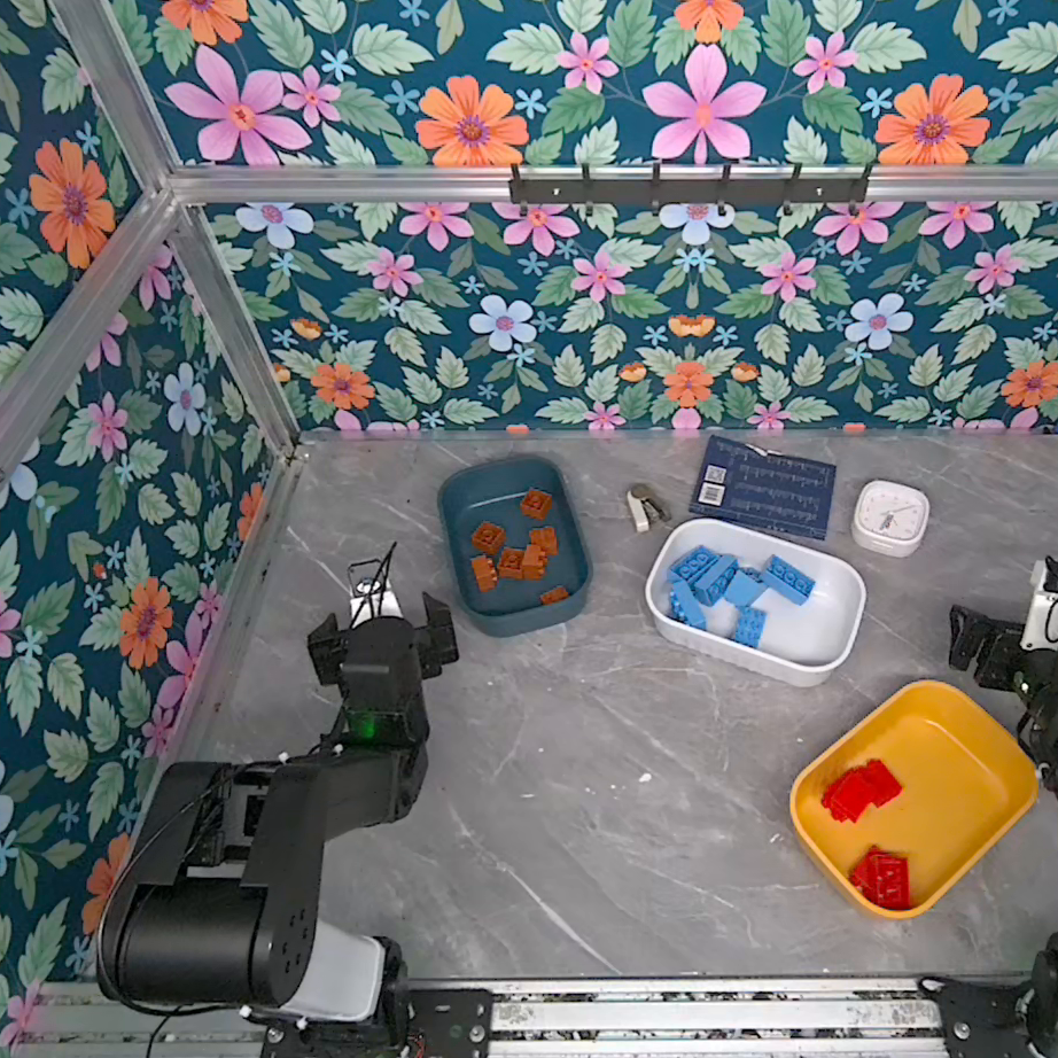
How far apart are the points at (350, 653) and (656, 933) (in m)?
0.40
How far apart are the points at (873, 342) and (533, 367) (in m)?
0.47
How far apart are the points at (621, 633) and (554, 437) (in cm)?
35.5
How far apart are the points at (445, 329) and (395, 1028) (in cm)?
79.8
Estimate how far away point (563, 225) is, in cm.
100.3
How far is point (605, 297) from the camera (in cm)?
108.5
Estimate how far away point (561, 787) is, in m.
0.90
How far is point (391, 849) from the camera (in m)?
0.86
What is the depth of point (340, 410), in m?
1.23
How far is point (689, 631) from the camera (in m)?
0.95
